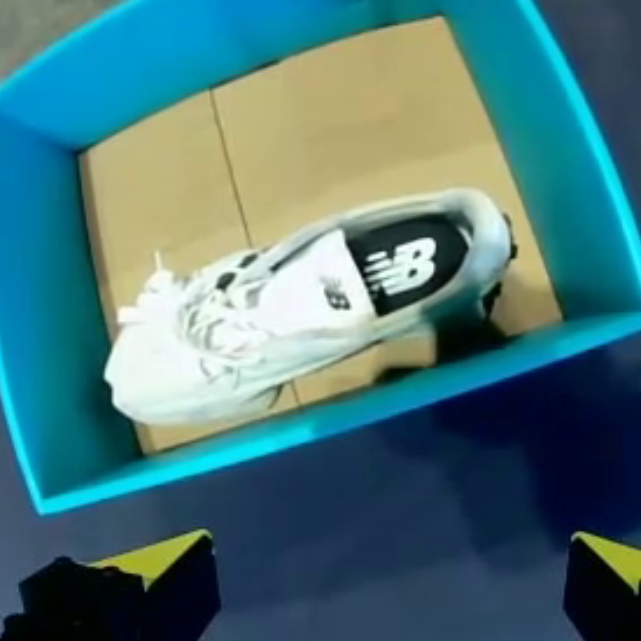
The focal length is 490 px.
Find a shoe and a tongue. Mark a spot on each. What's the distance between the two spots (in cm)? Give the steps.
Shoe: pixel (208, 343), depth ≈ 27.6 cm
Tongue: pixel (318, 290), depth ≈ 26.2 cm
Gap across the image ≈ 7.4 cm
Depth gap = 27.6 - 26.2 = 1.4 cm
Total distance = √(gap across the image² + depth gap²) = √(7.4² + 1.4²) = 7.5 cm
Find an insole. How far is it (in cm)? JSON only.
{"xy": [411, 257], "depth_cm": 31.3}
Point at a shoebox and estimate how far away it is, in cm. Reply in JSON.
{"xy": [203, 52], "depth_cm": 30.5}
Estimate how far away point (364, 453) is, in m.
0.366
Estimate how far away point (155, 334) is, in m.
0.269
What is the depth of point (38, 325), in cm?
27.4
